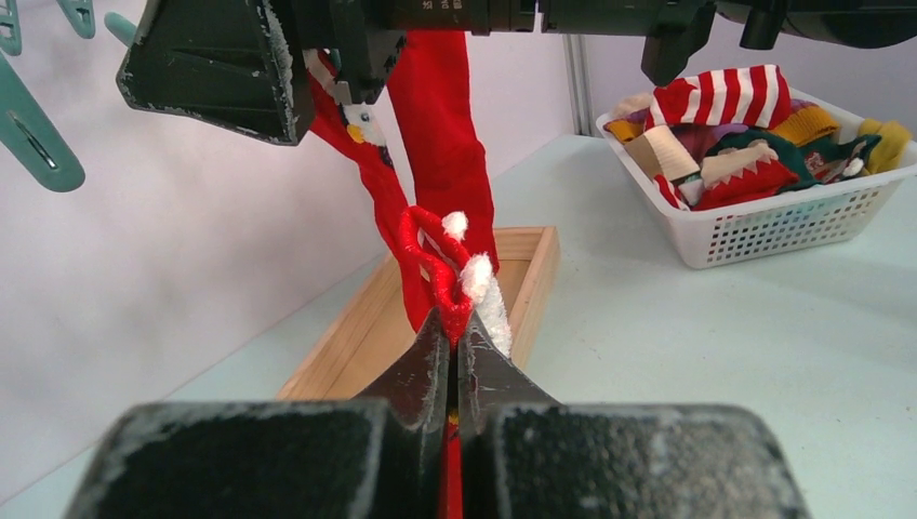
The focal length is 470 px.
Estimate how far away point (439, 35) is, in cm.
31.0
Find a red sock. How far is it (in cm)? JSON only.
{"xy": [428, 81], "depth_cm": 31.6}
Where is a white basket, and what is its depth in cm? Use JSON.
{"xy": [820, 215], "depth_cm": 49.1}
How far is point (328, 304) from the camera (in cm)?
70.1
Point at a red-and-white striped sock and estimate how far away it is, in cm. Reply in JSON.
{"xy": [727, 96], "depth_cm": 56.5}
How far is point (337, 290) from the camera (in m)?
0.727
